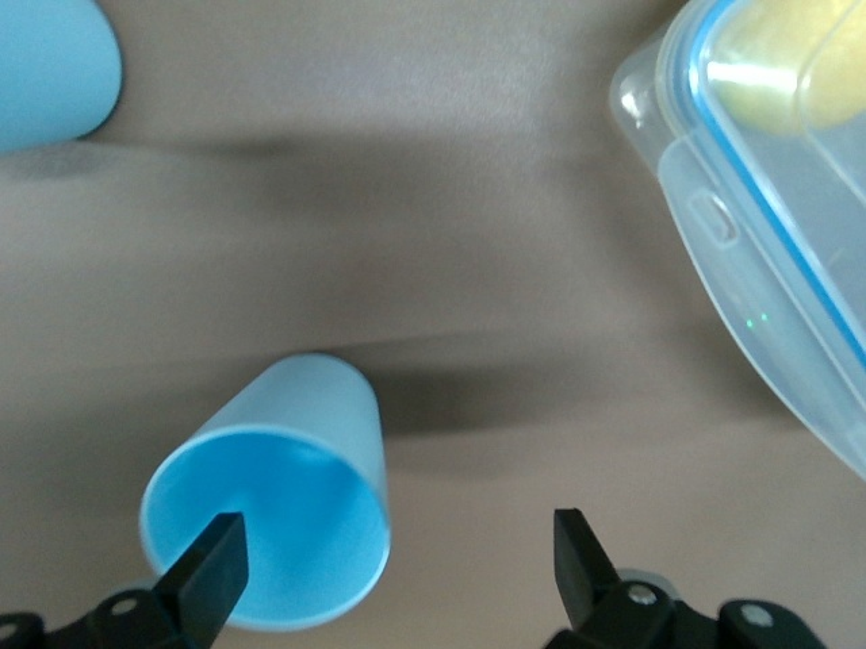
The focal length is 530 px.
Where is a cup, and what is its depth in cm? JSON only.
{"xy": [290, 456], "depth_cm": 24.7}
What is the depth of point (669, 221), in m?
0.22
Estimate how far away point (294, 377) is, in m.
0.21
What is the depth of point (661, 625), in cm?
9.5
